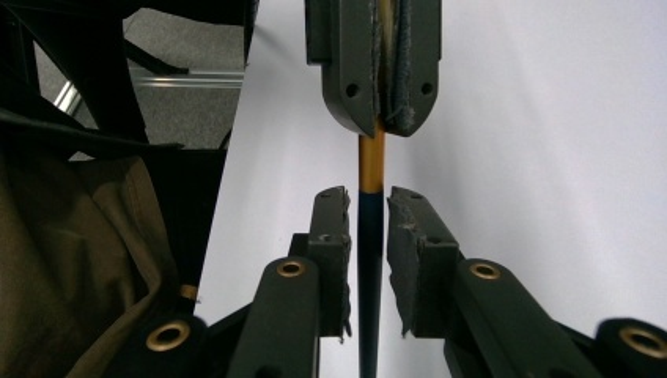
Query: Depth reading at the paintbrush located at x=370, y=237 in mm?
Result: Close to 93 mm.
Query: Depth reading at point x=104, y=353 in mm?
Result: Close to 237 mm.
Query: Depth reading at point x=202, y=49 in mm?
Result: Close to 1287 mm.
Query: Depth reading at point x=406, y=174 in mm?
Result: Close to 241 mm.
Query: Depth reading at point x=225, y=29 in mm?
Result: Close to 1356 mm.
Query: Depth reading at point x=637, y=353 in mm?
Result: Close to 52 mm.
